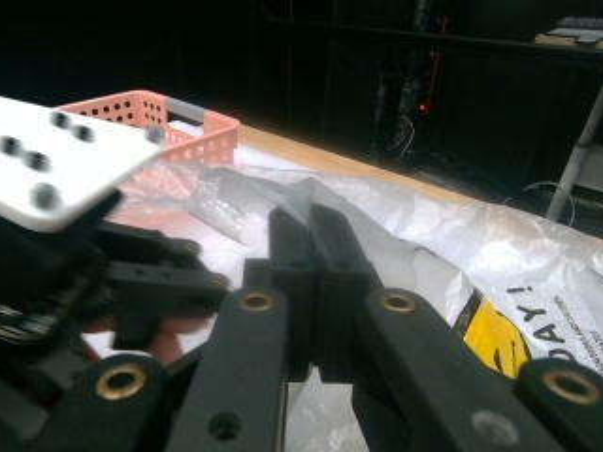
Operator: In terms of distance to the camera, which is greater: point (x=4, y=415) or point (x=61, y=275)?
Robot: point (x=61, y=275)
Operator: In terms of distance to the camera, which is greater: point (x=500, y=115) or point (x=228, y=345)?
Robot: point (x=500, y=115)
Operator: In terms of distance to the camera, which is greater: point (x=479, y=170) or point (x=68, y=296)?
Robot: point (x=479, y=170)
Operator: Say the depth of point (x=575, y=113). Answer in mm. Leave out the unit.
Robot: 1403
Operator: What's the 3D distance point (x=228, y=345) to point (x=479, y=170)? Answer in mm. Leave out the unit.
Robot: 1880
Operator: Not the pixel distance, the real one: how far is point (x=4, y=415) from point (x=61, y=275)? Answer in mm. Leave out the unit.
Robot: 47
